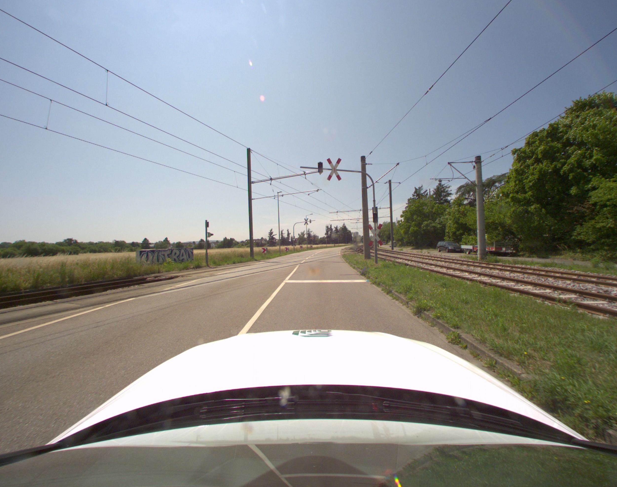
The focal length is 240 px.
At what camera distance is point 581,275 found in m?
9.40

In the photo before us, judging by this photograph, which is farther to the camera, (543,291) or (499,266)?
(499,266)

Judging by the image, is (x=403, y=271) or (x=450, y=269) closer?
(x=403, y=271)

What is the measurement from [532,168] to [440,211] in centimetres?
2720

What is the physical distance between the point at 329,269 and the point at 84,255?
39.2 ft

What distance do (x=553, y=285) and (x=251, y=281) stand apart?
968 cm

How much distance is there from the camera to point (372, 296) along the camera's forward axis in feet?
21.9

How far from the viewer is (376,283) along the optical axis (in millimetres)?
8222

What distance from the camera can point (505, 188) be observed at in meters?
22.6

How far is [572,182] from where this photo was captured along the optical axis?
17.3 m

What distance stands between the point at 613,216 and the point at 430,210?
1254 inches

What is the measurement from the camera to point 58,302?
6625 mm

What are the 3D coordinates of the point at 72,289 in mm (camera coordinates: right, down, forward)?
(-9101, 1740, 9284)

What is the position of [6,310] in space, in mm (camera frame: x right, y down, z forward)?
(-7411, 1613, 5924)

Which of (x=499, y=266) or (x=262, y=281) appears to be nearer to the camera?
(x=262, y=281)

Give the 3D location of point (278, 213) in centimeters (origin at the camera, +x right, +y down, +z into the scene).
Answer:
(-422, -413, 3331)

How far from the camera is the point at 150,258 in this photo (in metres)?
15.4

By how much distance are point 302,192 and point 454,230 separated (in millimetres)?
24644

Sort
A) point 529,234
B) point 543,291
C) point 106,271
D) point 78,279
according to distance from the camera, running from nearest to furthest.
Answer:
1. point 543,291
2. point 78,279
3. point 106,271
4. point 529,234

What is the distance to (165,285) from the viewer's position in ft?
29.5

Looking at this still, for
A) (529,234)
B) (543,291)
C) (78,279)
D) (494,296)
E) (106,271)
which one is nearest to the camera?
(494,296)

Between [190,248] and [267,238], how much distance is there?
852 centimetres

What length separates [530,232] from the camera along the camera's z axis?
1946cm
